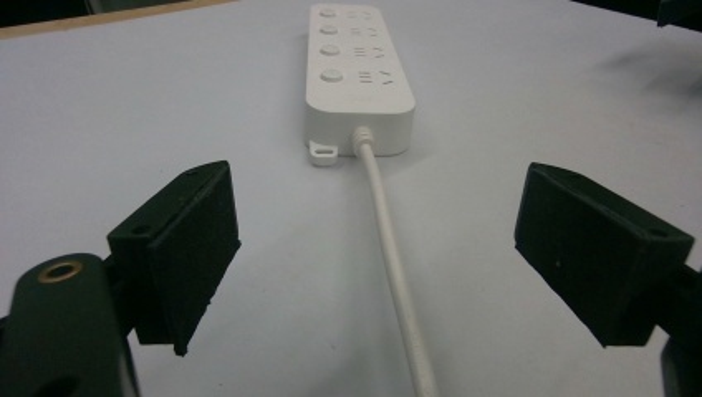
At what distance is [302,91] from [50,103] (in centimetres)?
18.0

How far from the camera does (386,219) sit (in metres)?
0.16

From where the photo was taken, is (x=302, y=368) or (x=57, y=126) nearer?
(x=302, y=368)

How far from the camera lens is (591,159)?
23.9cm

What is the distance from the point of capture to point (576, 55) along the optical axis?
37.2 centimetres

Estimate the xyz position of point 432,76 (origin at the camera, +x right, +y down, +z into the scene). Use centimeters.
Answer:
(7.2, -10.8, 31.8)

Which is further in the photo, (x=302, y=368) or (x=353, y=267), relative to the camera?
(x=353, y=267)

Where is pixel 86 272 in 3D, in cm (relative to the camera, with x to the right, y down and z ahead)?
(-4.8, 1.3, 6.5)

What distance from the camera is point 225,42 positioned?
0.35 meters

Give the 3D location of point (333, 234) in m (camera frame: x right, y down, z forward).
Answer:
(-0.009, 0.018, 0.181)

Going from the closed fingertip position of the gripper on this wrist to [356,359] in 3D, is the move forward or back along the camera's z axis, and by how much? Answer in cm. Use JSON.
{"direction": "forward", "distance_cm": 2.4}

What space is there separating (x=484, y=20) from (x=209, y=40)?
0.32 metres

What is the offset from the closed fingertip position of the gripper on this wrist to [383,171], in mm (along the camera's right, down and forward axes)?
(10, -19, 106)

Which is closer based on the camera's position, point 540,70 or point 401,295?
point 401,295

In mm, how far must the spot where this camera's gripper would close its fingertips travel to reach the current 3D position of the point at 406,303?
41

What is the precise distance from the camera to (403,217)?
0.628 feet

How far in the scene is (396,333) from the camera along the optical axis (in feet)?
0.47

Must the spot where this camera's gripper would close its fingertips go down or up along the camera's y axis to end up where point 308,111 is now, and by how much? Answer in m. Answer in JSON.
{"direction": "up", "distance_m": 0.053}

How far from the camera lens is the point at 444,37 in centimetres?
39.3

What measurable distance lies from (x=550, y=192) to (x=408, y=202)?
0.11 m

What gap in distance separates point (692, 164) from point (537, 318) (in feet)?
0.62

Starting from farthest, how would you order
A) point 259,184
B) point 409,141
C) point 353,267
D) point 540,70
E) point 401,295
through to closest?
point 540,70 > point 409,141 > point 259,184 > point 353,267 > point 401,295

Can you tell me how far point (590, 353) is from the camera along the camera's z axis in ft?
0.47

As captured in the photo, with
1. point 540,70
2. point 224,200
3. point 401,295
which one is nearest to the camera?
point 224,200

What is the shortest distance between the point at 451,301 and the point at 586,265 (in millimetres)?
84

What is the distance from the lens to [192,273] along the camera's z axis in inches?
3.08

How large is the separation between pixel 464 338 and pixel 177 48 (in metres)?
0.34
